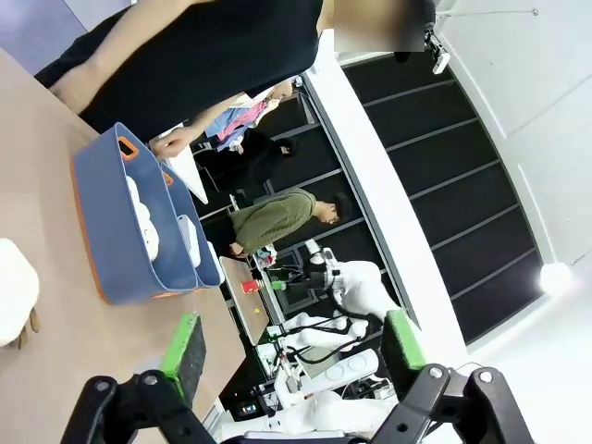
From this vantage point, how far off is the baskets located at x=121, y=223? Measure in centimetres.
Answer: about 41.5 centimetres
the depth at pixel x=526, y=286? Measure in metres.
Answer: about 5.194 metres
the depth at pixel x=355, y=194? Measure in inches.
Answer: about 222.2 inches
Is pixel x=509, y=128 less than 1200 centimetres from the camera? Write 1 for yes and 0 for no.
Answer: 1
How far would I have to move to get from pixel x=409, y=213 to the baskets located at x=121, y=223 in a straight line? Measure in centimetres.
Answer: about 534.7 centimetres
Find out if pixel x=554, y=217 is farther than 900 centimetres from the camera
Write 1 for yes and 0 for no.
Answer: 0
